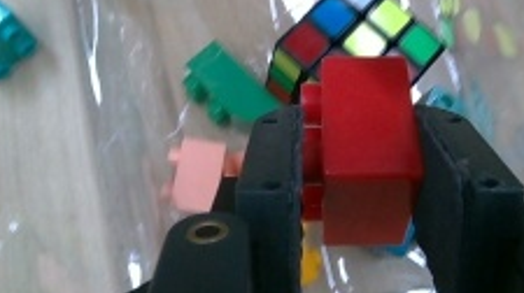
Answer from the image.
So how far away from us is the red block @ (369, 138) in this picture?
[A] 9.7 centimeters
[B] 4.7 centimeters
A
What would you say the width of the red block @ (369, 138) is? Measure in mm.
17 millimeters
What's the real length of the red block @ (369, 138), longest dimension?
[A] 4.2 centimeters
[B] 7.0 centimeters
A
